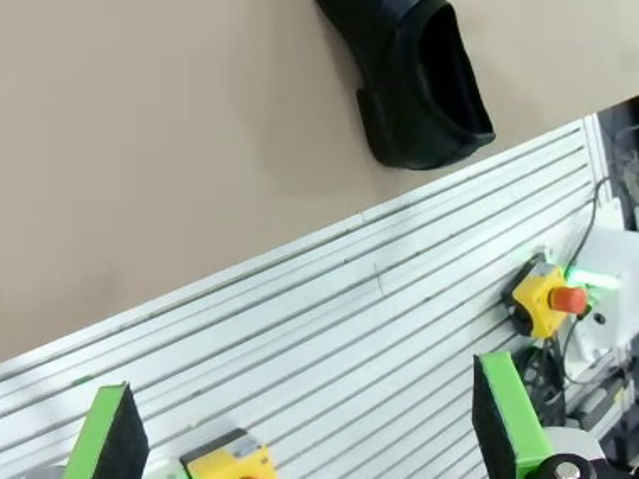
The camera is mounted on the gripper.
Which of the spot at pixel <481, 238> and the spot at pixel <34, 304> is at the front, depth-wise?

The spot at pixel <34, 304>

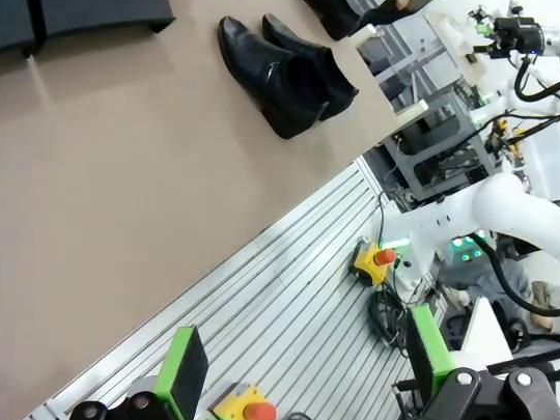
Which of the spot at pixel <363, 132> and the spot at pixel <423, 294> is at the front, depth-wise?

The spot at pixel <363, 132>

